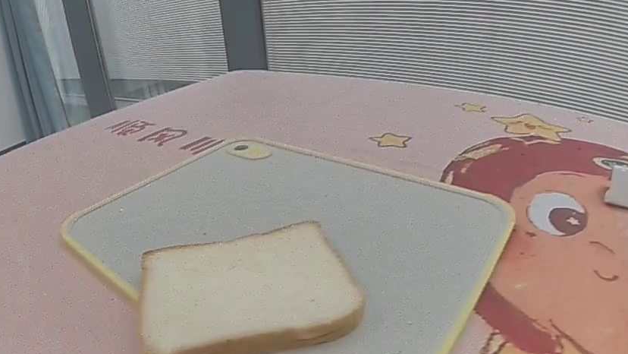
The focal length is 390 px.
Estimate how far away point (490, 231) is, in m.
0.217
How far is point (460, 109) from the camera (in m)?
0.428
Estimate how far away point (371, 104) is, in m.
0.463
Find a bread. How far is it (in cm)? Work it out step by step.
Location: (265, 292)
Endpoints: (140, 315), (352, 275)
Span in the image = √((352 − 140)² + (315 − 275)²) = 216 px
Actual span ≈ 9.9 cm
Depth = focal length × actual span / span in the image = 390 × 9.9 / 216 = 17.9 cm
